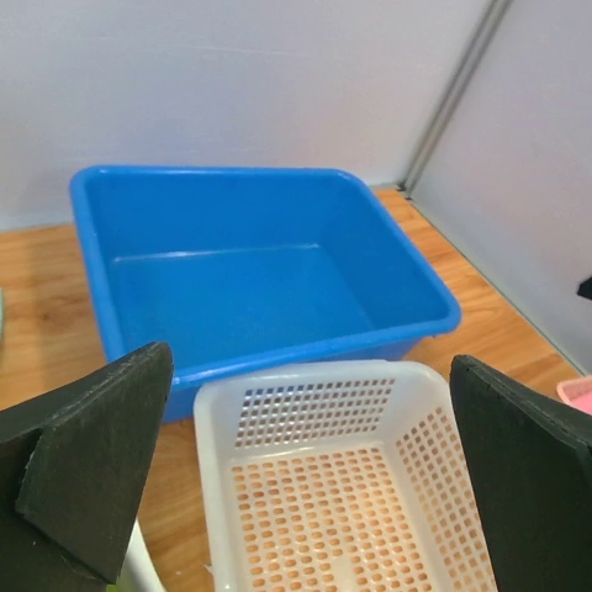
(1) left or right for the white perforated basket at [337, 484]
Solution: Right
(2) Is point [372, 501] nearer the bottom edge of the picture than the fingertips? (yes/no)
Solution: Yes
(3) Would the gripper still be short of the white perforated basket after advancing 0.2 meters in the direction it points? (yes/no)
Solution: No
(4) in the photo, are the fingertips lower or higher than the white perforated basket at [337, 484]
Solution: Higher
